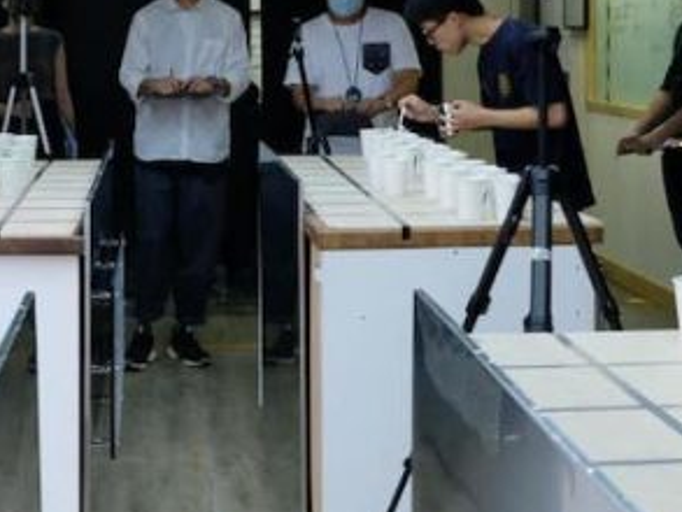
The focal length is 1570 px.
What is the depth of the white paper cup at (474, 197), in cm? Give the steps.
Edges: (475, 174), (475, 221)
True size ~ 10.2 cm
Size in pixels = 221 - 174 = 47 px
Distance from the camera = focal length * true size / size in pixels = 1570 * 10.2 / 47 = 340.7 cm
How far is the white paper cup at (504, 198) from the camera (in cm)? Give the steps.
Edges: (516, 174), (497, 221)
True size ~ 11.1 cm
Size in pixels = sqrt((516 - 497)**2 + (221 - 174)**2) = 51 px
Distance from the camera = focal length * true size / size in pixels = 1570 * 11.1 / 51 = 341.7 cm
